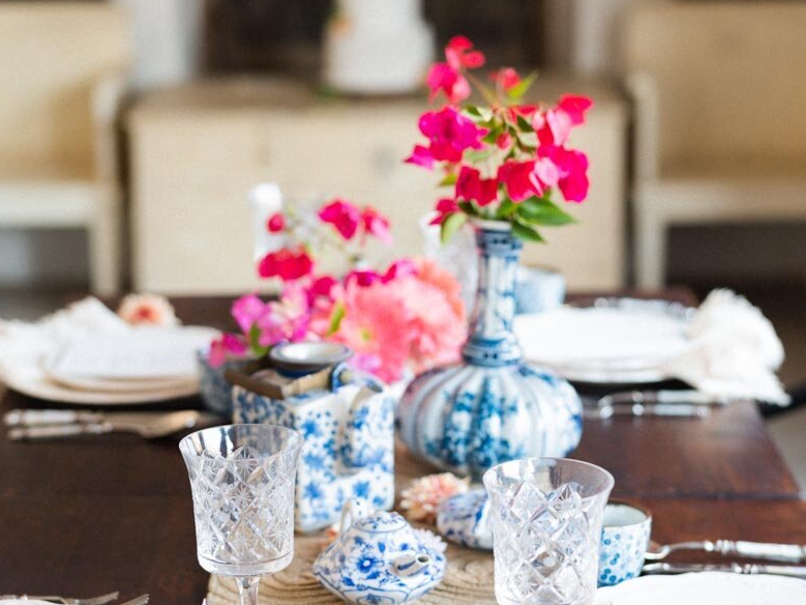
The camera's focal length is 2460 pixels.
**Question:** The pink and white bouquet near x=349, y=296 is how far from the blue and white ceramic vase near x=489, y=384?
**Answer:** 18 centimetres

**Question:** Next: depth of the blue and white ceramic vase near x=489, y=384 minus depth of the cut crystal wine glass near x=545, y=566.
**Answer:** 46 centimetres

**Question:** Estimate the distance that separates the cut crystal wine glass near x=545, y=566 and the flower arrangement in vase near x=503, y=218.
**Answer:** 47 centimetres

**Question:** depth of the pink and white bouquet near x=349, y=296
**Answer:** 245 centimetres

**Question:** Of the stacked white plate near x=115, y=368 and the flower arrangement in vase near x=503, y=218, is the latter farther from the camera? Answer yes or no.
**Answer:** no

